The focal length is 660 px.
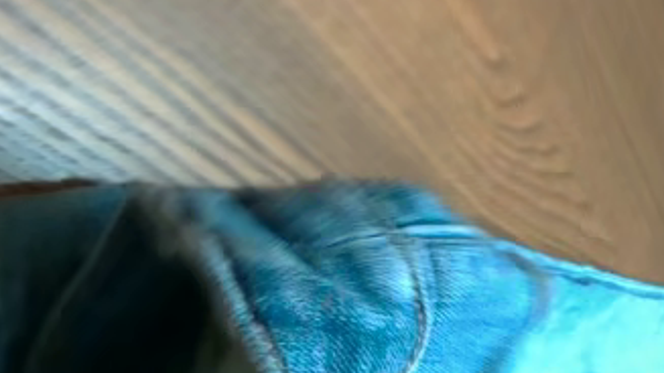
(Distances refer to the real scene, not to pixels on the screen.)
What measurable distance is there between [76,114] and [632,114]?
494mm

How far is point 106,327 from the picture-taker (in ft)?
0.479

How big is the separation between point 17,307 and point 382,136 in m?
0.163

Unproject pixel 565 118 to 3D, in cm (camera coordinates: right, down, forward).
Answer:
(14.9, -4.3, 42.7)

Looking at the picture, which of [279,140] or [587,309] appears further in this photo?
[587,309]

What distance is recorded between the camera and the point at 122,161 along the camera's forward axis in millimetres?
173

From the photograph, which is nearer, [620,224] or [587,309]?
[587,309]

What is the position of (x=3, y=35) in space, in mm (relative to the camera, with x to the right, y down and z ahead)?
(-74, -34, 148)

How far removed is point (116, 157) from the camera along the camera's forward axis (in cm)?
17.1

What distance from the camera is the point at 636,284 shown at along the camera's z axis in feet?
1.835

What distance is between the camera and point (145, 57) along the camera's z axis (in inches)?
7.00

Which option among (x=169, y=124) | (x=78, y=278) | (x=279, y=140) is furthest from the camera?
(x=279, y=140)

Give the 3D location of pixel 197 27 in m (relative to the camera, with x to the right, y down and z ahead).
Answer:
(-0.039, -0.046, 0.192)

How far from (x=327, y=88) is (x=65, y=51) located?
101 mm

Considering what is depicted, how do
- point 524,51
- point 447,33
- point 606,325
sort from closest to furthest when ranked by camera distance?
point 447,33
point 524,51
point 606,325

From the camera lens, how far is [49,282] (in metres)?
0.142

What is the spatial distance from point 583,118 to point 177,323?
37.6 centimetres

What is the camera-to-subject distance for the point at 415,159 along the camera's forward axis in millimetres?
287

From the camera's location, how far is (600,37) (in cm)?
47.1

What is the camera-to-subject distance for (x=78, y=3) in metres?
0.162

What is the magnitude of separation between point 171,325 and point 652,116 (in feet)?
1.824

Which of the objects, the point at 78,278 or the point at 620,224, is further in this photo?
the point at 620,224

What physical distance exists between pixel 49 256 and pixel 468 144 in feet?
0.736
